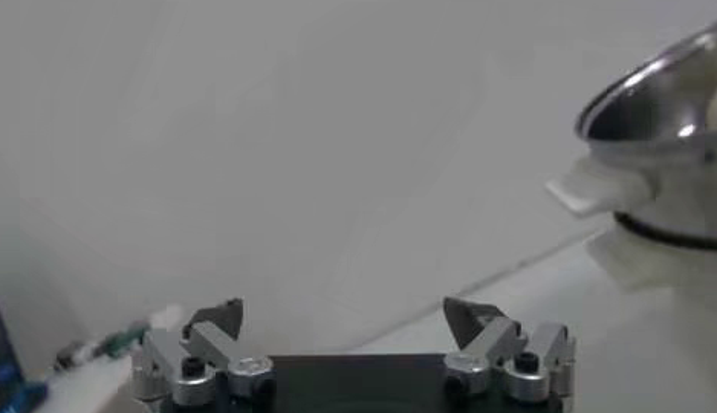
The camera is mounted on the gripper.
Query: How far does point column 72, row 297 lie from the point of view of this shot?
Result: 78.5 centimeters
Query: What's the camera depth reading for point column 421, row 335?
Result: 70.6 centimeters
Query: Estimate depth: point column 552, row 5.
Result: 65.5 centimeters
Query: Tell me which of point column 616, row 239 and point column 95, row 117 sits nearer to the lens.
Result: point column 616, row 239
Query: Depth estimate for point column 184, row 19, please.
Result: 67.7 centimeters
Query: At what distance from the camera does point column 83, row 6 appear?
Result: 67.9 centimeters
